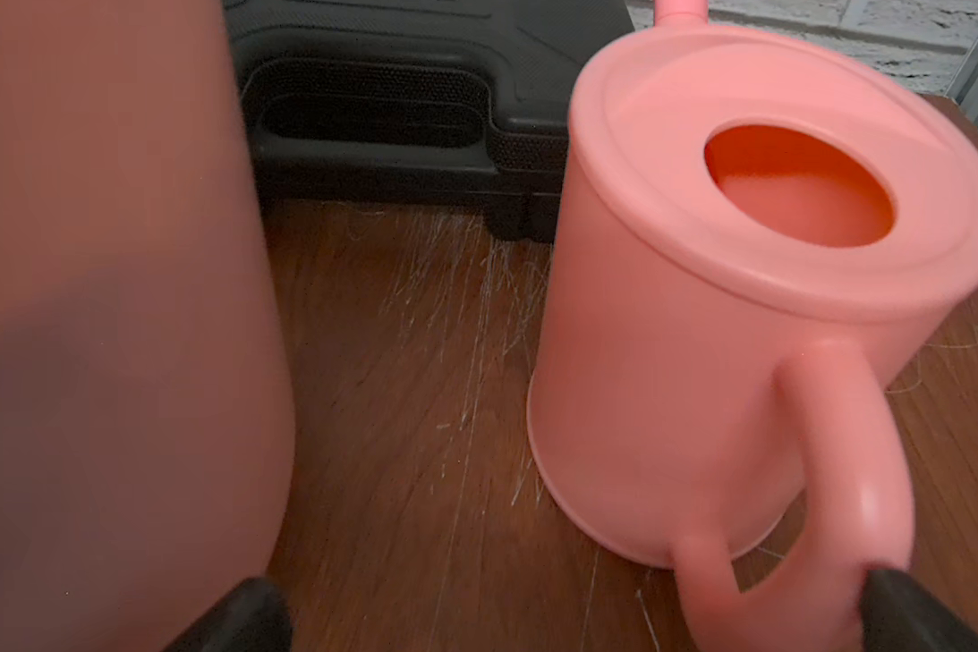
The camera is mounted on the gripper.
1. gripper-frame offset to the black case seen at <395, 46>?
7.4 centimetres to the left, 5.4 centimetres up, 19.1 centimetres forward
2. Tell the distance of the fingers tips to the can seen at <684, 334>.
about 4.7 centimetres
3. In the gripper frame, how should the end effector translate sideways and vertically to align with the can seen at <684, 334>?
2.0 centimetres to the right, 2.7 centimetres up
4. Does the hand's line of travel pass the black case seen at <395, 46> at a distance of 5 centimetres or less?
no
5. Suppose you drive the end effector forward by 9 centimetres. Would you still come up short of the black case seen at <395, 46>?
yes
